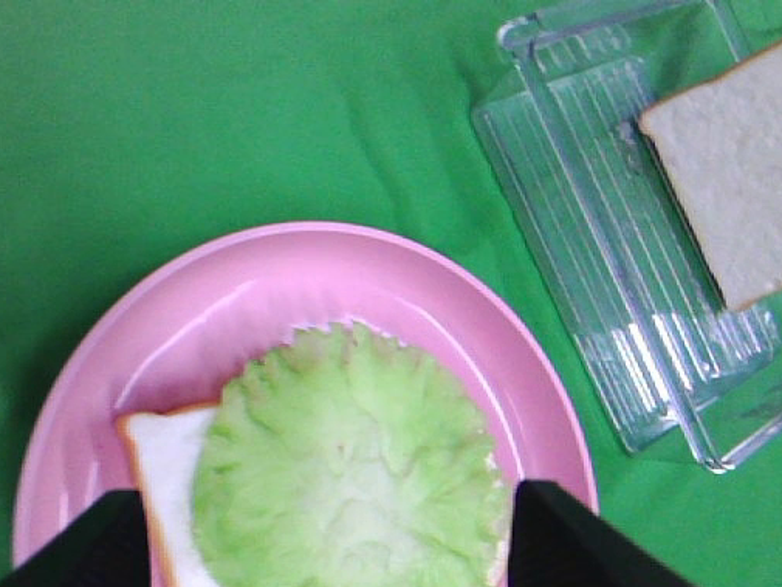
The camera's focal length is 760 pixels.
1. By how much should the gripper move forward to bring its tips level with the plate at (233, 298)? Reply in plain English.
159 mm or so.
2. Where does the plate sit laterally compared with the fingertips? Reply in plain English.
31 mm to the left, approximately.
